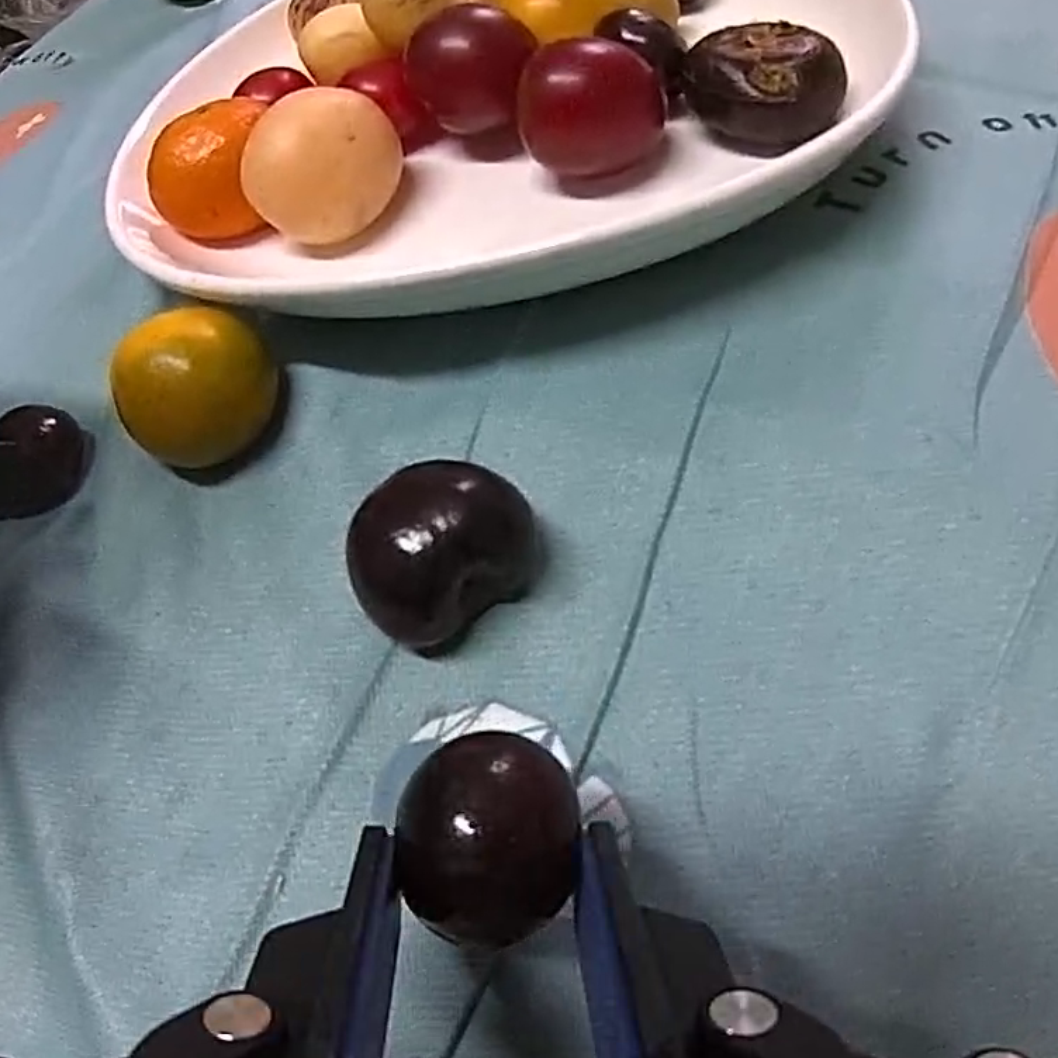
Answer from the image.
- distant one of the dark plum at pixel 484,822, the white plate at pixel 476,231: The white plate.
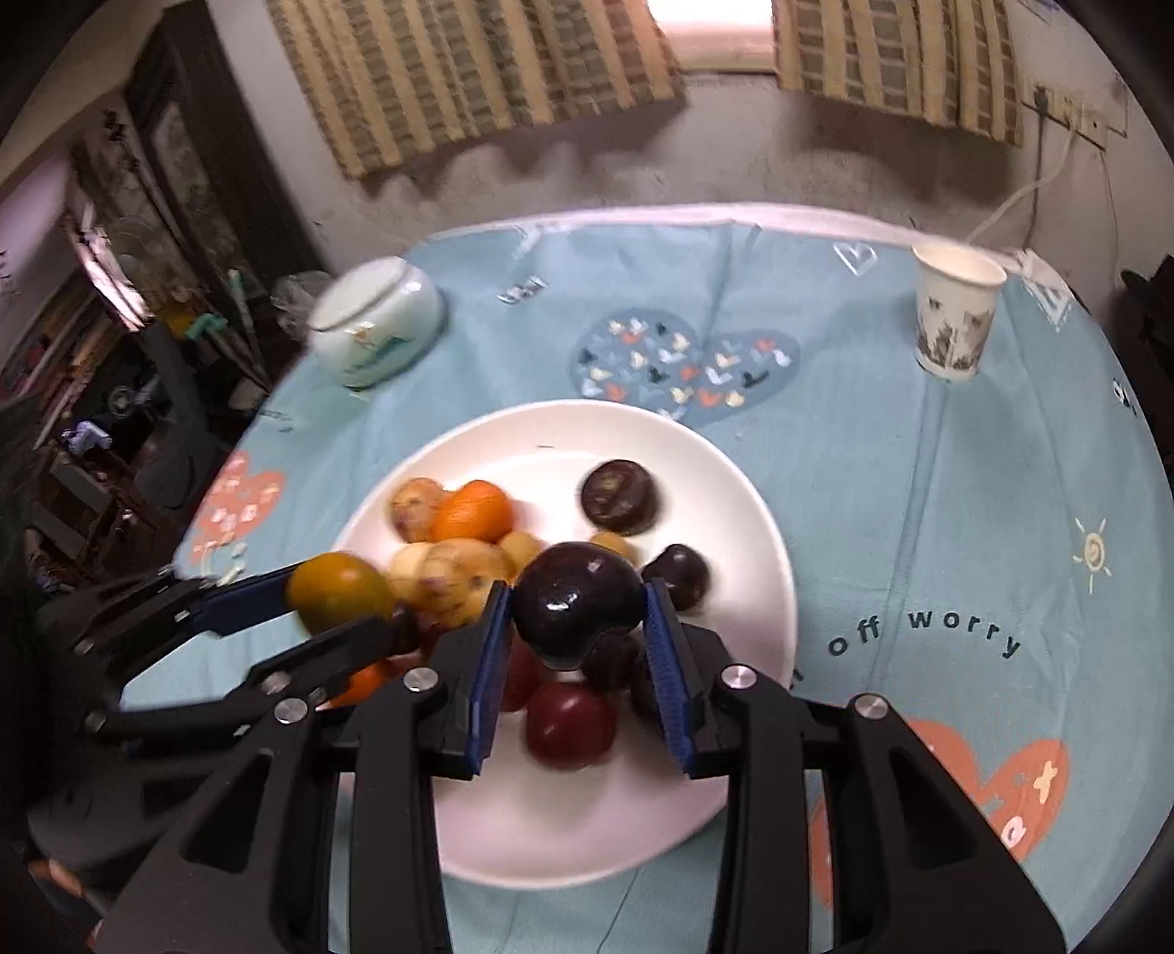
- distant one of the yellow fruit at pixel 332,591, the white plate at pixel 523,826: The white plate.
